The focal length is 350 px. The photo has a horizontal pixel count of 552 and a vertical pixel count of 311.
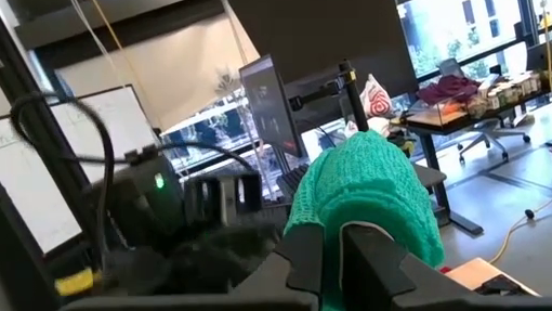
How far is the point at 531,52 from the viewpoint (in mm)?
2366

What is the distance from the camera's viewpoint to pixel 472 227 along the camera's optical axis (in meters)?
2.251

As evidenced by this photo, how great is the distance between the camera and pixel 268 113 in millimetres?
1194

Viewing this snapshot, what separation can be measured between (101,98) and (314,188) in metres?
2.941

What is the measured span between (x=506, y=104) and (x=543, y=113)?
1980mm

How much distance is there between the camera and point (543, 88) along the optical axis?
210.3cm

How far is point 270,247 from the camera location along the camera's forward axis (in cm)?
23.4

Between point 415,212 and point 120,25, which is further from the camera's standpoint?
point 120,25

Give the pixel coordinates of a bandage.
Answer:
[330, 292]

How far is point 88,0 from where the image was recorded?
289.6cm

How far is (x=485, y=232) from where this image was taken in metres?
2.200

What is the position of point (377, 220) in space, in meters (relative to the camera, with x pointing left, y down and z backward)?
(-0.026, 0.017, -0.088)

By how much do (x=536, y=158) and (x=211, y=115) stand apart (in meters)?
2.835

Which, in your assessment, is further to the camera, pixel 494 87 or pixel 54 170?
pixel 494 87

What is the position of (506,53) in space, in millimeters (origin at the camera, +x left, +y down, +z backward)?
(-2354, -1041, -3420)

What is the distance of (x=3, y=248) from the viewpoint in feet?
7.737

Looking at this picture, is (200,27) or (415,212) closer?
(415,212)

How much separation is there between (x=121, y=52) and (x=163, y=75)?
1.232 feet
